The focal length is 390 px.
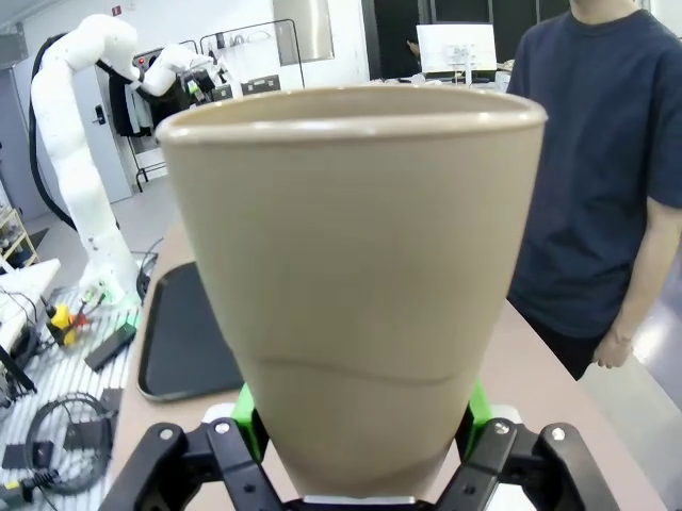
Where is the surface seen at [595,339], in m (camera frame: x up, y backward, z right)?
(-0.140, -0.632, 0.499)

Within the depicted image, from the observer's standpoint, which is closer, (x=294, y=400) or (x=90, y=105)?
(x=294, y=400)

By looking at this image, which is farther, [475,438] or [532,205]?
[532,205]

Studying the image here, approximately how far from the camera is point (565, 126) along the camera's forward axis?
1.737 ft

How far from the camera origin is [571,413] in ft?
1.230

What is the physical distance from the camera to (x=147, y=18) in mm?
3088

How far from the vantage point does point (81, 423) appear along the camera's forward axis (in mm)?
577

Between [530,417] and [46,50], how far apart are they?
3.772 ft

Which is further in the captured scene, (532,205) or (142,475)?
(532,205)

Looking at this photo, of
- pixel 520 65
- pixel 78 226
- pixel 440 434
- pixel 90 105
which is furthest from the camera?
pixel 90 105

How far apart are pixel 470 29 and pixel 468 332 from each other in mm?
3365

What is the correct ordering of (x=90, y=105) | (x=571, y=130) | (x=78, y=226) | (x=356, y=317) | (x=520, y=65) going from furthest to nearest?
(x=90, y=105) > (x=78, y=226) > (x=520, y=65) > (x=571, y=130) > (x=356, y=317)

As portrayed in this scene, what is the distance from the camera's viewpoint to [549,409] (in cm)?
38.7

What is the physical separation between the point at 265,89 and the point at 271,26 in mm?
737

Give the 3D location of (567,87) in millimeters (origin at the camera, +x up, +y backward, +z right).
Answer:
(298, -504, 371)

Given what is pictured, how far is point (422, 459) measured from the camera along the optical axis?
0.096m

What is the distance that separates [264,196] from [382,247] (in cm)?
1.8

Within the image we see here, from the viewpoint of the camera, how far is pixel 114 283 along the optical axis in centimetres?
87.4

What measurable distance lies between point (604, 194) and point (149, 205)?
12.525ft

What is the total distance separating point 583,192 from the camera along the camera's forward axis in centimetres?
53.0

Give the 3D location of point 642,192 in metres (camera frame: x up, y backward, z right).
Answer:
(0.120, -0.462, 0.473)

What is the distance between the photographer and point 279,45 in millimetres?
3616

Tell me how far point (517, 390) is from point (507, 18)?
5.421 m
